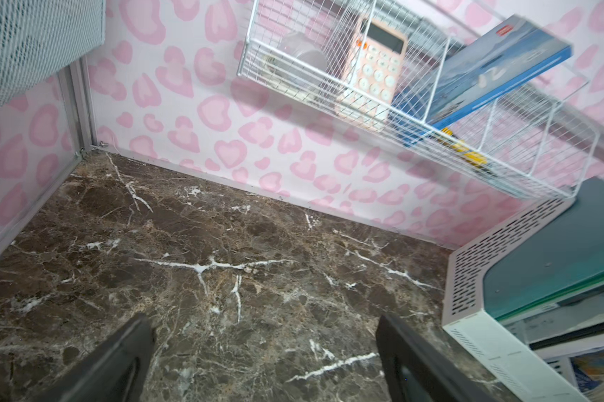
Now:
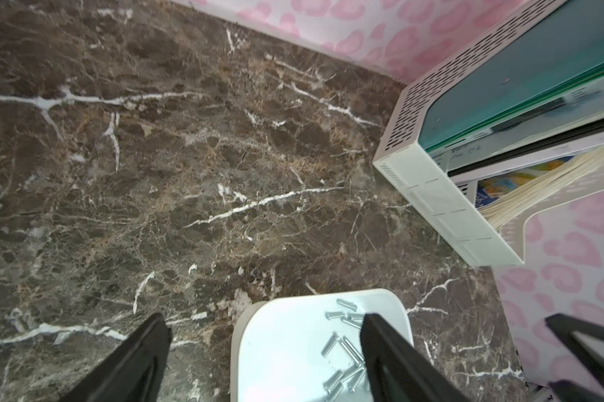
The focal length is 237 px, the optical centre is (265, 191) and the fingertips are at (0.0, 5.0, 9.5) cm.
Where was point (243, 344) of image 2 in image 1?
out of view
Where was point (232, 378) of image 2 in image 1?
out of view
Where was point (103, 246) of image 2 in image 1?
[227, 393]
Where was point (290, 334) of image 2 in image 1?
out of view
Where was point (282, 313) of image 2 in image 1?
out of view
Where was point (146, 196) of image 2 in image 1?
[257, 347]
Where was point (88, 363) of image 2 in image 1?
out of view
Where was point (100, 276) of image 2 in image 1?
out of view
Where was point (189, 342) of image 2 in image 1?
out of view
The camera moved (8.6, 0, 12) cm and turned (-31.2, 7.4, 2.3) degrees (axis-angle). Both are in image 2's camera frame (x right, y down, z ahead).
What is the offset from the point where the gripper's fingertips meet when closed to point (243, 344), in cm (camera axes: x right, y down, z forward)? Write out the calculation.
Same point in image 1: out of view, so can't triangulate
Estimated depth: about 22.5 cm
Right of the camera: about -2.1 cm
Down from the camera: about 13.6 cm
Offset = (right, down, depth) - fingertips = (-2.1, 13.6, 22.5) - (0.0, 5.0, 9.5) = (-2.1, 8.6, 13.0) cm
Would the fingertips close on that exact spot? no
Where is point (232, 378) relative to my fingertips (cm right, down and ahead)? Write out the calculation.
Same point in image 1: out of view, so can't triangulate
Estimated depth: about 26.1 cm
Right of the camera: about -3.7 cm
Down from the camera: about 19.3 cm
Offset = (right, down, depth) - fingertips = (-3.7, 19.3, 26.1) - (0.0, 5.0, 9.5) = (-3.7, 14.3, 16.6) cm
Would the fingertips close on that exact spot? no
